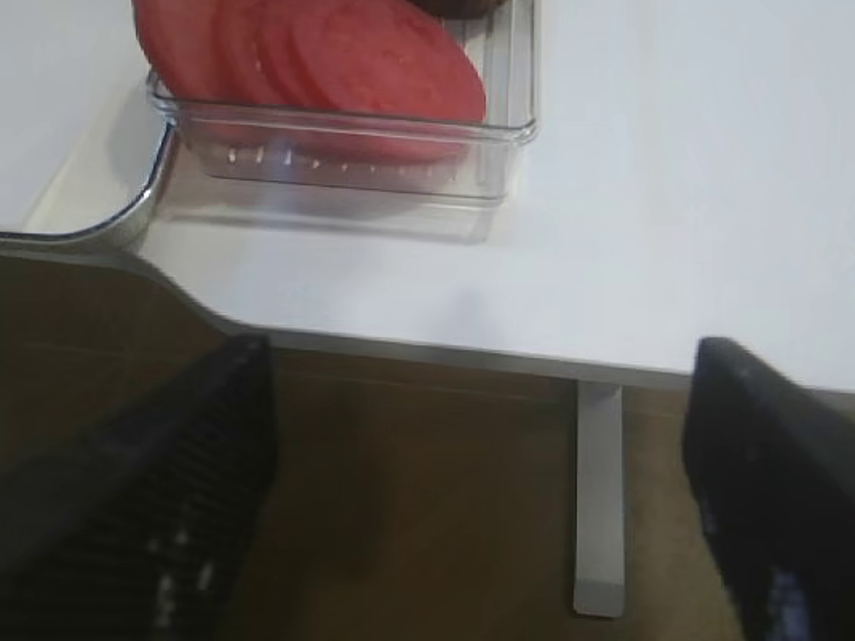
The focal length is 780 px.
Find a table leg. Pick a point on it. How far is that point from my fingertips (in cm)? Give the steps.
Where the fingertips would meet: pixel (484, 393), depth ≈ 12.2 cm
Table leg: pixel (598, 499), depth ≈ 109.3 cm
Forward = object depth - fingertip depth = 109.3 - 12.2 = 97.1 cm
Right of the fingertips ≈ 15.6 cm
Down from the fingertips ≈ 34.7 cm
Straight-line distance = √(forward² + right² + down²) = √(97.1² + 15.6² + 34.7²) = 104.3 cm
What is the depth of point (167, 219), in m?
0.295
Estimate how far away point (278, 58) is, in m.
0.275
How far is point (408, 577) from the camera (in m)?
1.036
